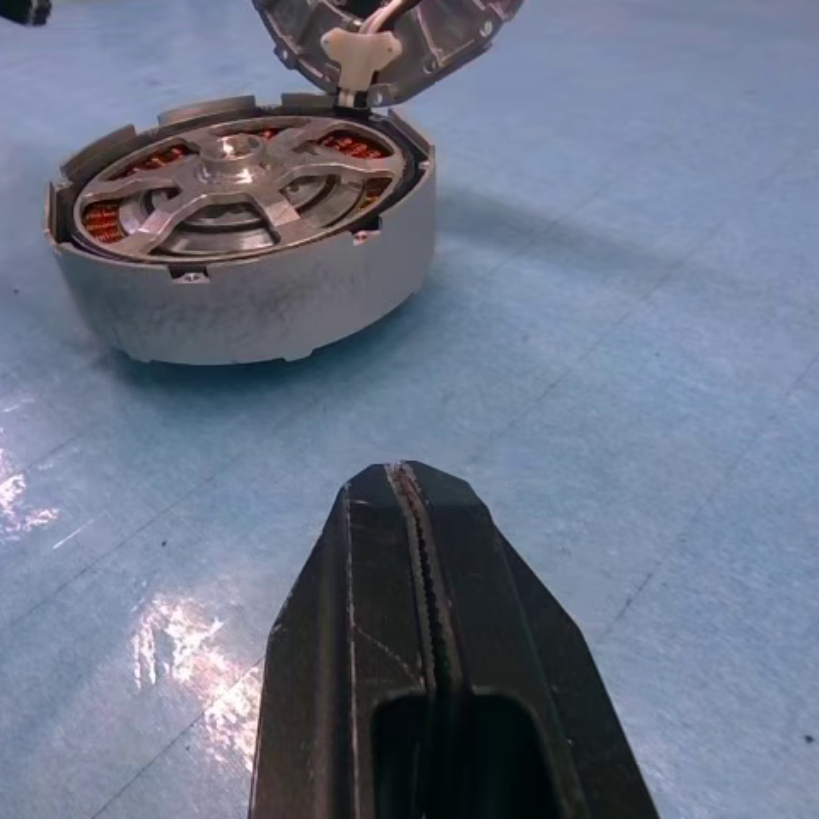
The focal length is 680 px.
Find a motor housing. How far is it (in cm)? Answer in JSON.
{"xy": [258, 307], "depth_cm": 13.6}
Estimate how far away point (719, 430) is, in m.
0.13
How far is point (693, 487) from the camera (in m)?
0.12
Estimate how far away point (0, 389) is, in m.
0.17
